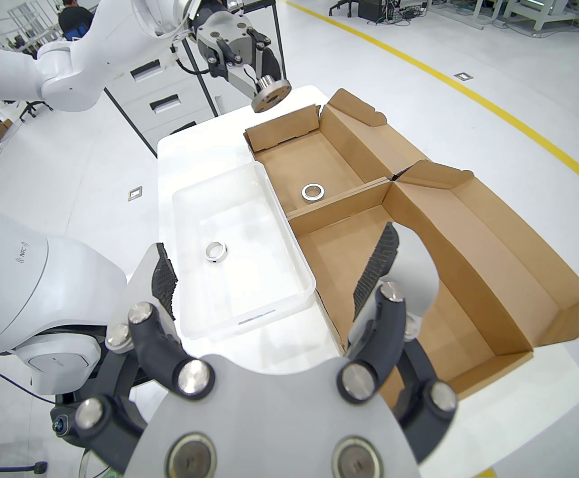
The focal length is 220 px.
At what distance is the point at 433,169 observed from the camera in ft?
1.38

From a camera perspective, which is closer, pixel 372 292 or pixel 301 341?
pixel 372 292

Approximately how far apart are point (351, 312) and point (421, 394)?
30.8cm

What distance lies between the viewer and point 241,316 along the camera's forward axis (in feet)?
1.04

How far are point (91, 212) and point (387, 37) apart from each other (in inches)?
141.53

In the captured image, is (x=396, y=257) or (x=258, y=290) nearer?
(x=396, y=257)

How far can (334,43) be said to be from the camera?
8.508 feet

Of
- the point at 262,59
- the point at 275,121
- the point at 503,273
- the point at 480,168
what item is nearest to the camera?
the point at 262,59

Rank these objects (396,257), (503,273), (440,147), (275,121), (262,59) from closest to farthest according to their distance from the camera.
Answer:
(396,257), (262,59), (503,273), (275,121), (440,147)

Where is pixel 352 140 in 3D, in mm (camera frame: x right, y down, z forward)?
(171, -212, 505)

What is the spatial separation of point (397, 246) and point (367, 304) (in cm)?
2.6

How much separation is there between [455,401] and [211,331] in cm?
29.3

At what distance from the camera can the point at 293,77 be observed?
7.576 feet

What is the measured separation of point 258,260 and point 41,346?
409 mm

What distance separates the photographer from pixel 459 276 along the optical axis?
315 millimetres

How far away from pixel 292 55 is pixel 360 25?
1.13m

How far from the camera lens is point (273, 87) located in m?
0.25

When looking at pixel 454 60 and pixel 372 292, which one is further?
pixel 454 60

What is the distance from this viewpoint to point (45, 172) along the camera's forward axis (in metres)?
2.21

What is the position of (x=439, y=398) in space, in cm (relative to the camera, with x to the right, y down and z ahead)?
(4.9, 5.1, 6.2)

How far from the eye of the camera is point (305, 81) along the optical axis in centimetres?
220.8

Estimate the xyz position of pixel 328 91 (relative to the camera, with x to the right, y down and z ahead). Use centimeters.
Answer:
(46.8, -132.4, 202.2)

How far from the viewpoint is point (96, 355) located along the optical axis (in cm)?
44.4
